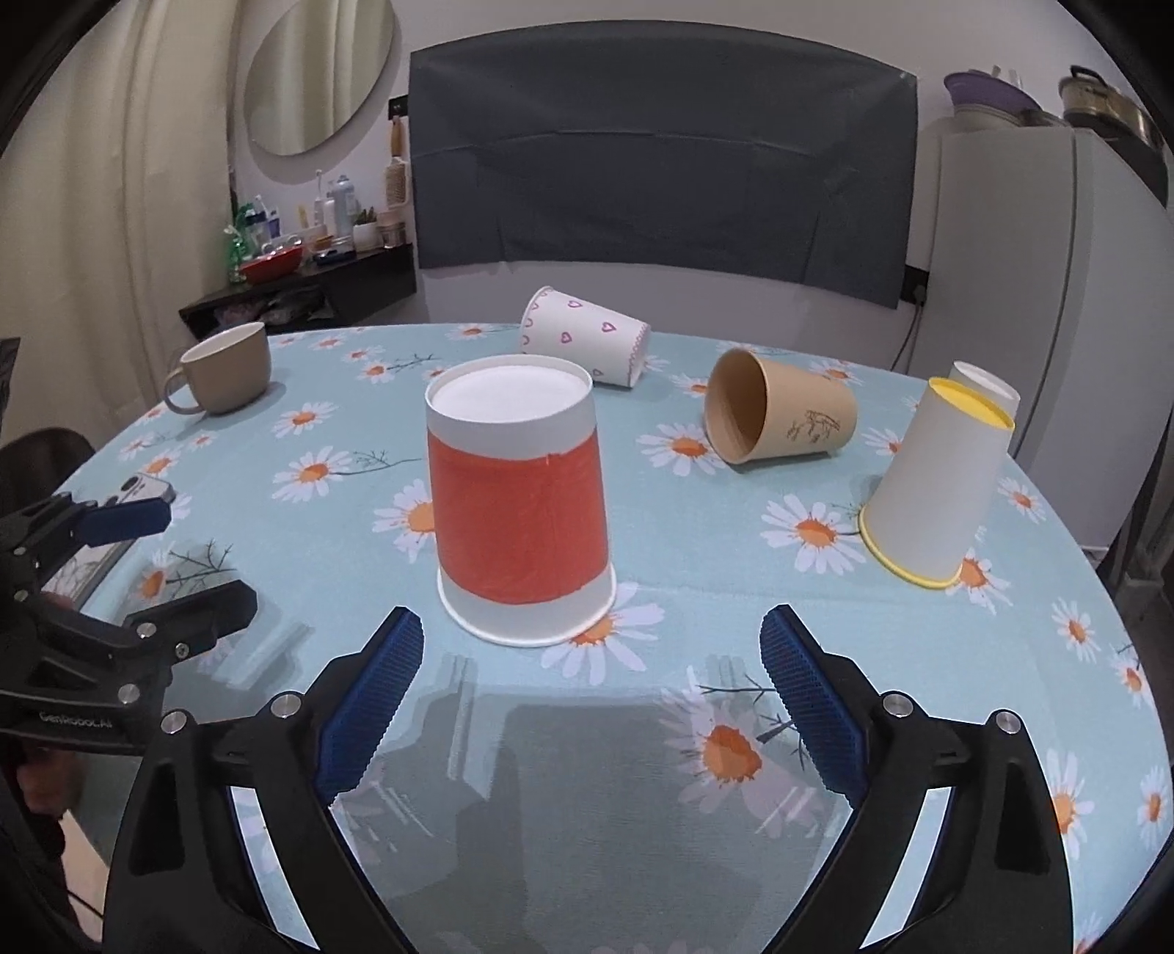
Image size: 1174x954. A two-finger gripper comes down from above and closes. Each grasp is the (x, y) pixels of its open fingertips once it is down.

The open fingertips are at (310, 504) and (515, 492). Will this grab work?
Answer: No

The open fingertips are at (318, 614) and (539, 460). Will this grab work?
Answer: No

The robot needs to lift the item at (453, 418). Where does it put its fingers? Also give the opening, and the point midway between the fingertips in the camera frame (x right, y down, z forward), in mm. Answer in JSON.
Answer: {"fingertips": [[403, 484], [625, 465]], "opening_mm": 77, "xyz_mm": [-24, -5, 151]}

